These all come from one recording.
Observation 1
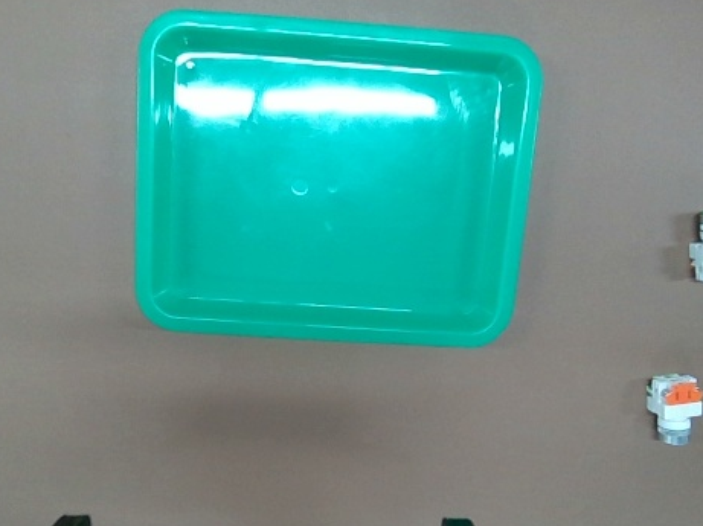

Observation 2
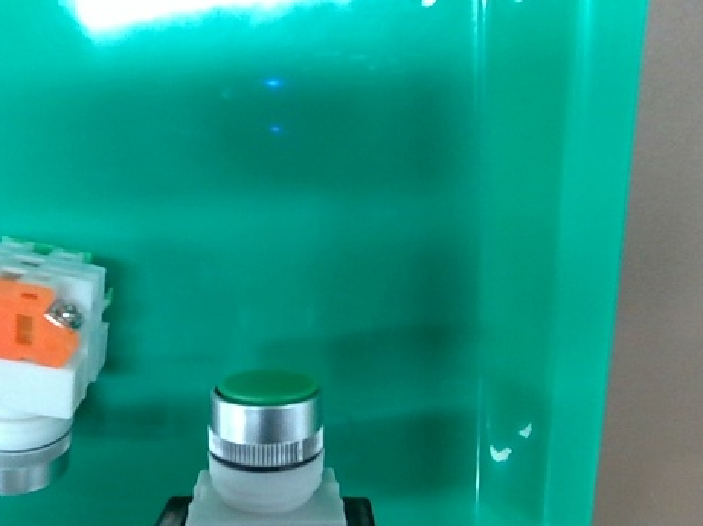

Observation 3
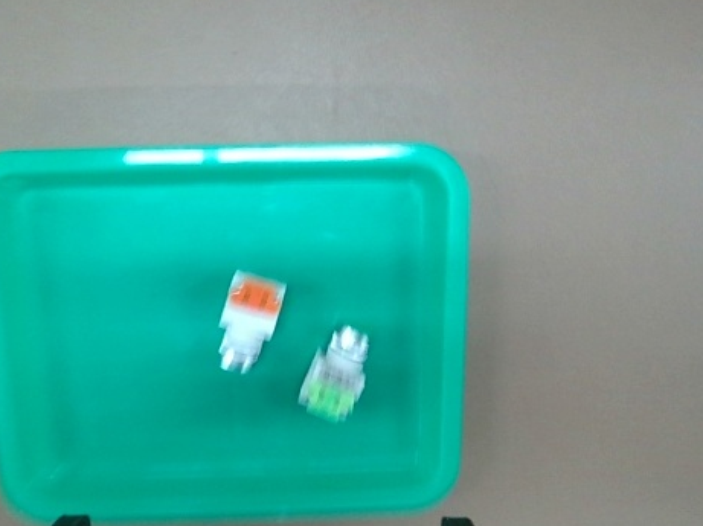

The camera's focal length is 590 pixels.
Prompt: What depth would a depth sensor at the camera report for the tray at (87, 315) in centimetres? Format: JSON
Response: {"value_cm": 40.7}

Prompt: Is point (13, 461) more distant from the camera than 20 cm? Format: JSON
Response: {"value": true}

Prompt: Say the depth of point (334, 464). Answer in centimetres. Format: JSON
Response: {"value_cm": 44.4}

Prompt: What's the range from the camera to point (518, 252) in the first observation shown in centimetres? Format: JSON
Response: {"value_cm": 52.8}

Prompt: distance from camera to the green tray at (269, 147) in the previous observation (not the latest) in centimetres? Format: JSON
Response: {"value_cm": 14.9}

